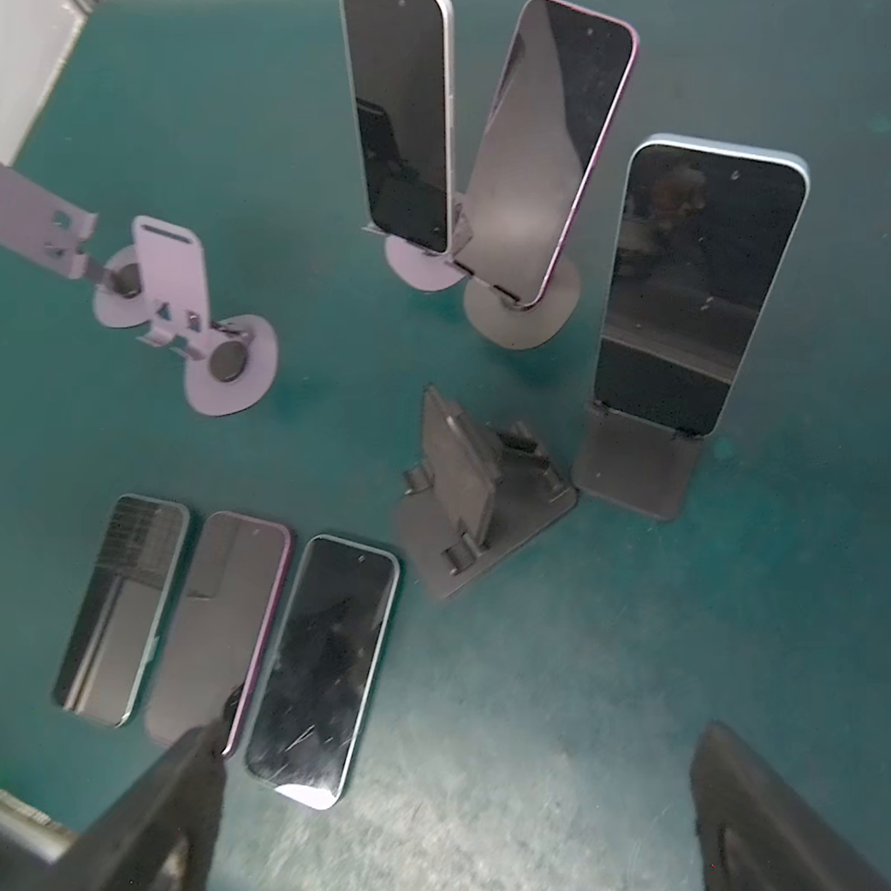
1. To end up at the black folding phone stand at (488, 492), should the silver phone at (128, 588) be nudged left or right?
right
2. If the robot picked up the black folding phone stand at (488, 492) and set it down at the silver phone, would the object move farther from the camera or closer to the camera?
farther
